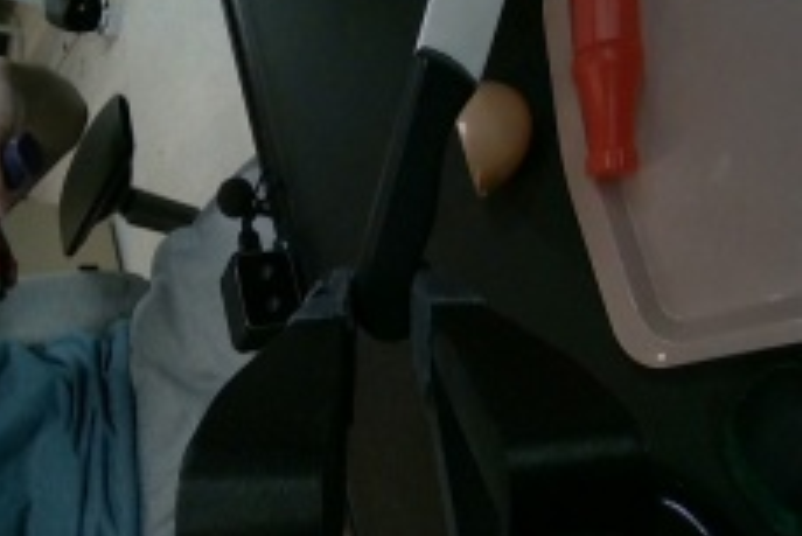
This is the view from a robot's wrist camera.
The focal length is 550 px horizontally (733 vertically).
If the robot shifts sideways to the camera's left, does it go toward or away from the pink tray at (698, 253)? Answer: away from
If the goal is to get the pink tray at (698, 253) nearer the photo's vertical midline, should I tap its left or right side? Answer: right
